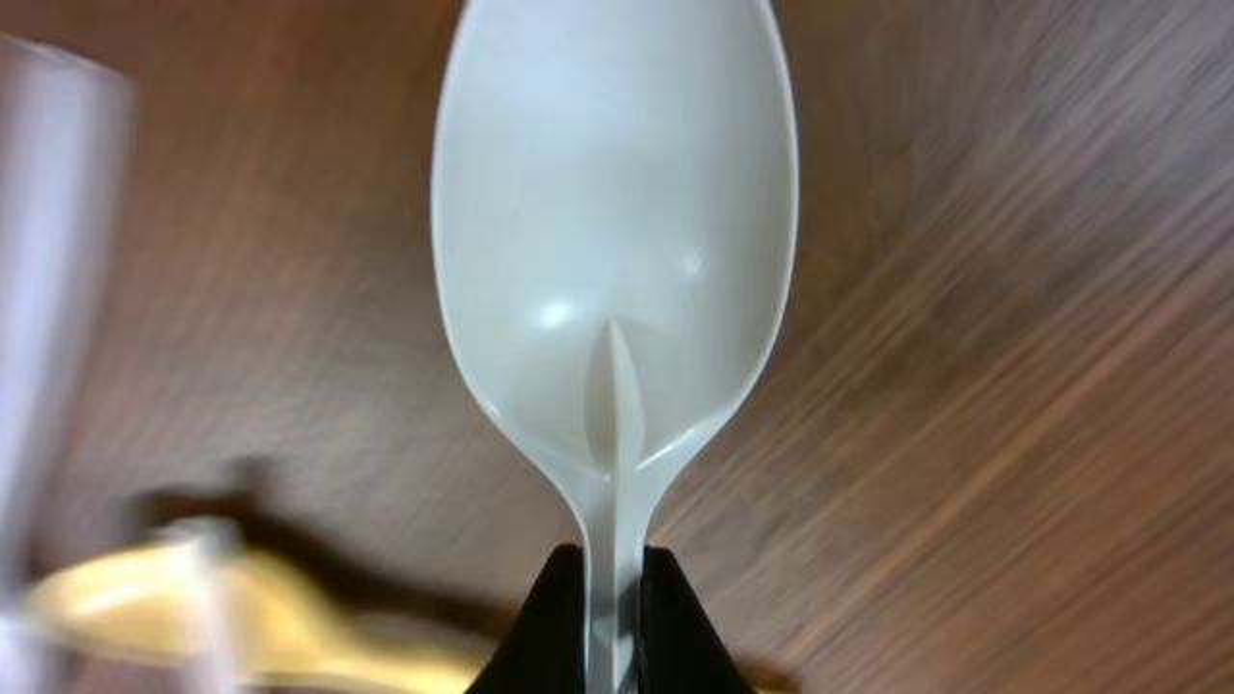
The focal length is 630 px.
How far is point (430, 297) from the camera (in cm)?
10.9
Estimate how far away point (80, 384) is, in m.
0.116
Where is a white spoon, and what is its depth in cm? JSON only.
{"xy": [614, 153], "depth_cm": 9.4}
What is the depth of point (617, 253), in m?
0.100
